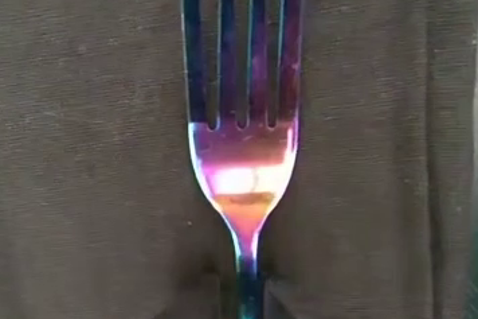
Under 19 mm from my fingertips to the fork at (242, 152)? nope
